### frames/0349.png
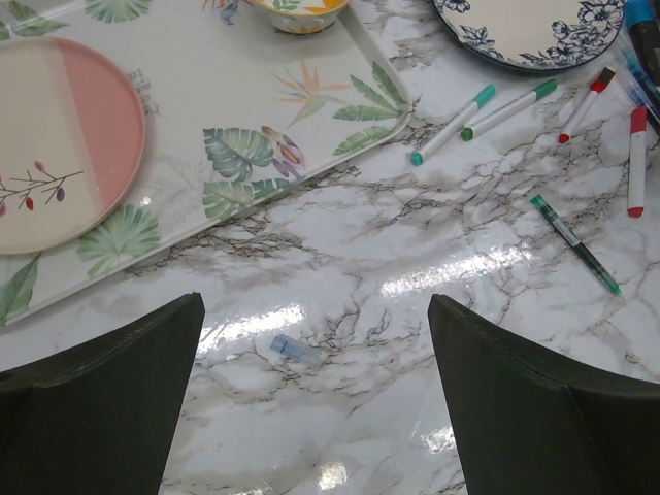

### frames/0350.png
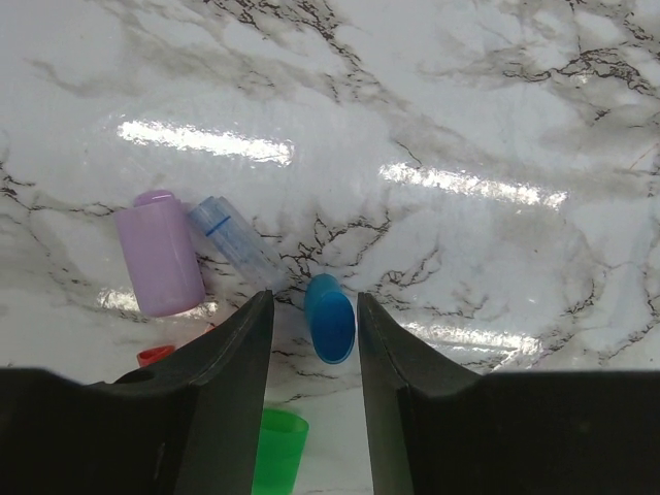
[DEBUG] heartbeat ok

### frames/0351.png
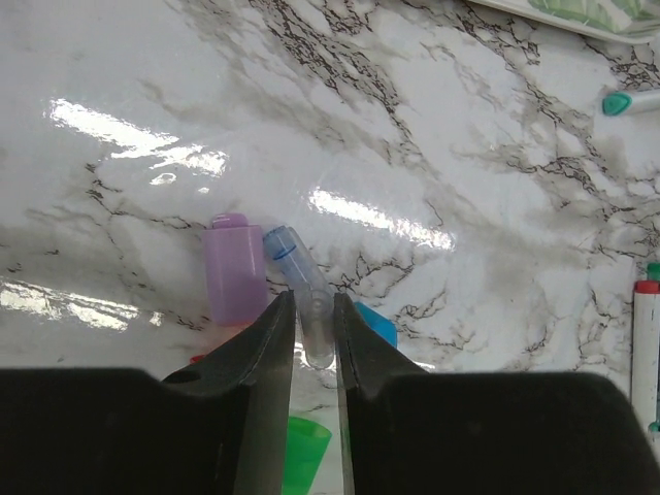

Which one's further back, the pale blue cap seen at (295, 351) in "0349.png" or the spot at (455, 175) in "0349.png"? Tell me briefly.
The spot at (455, 175) in "0349.png" is farther.
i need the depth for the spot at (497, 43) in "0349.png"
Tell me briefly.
Estimated at 42.7 cm.
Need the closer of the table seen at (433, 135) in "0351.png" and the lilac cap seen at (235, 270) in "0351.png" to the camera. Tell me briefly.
The lilac cap, it seems.
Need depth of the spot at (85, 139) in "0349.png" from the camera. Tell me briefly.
Somewhere near 36.2 cm.
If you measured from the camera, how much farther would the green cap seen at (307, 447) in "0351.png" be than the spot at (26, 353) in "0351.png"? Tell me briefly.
Around 3.0 cm, I think.
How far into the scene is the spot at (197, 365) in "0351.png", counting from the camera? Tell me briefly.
That's 8.3 cm.
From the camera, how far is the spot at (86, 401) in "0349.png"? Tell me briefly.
It's about 8.0 cm away.
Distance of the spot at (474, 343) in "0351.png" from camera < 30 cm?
Yep
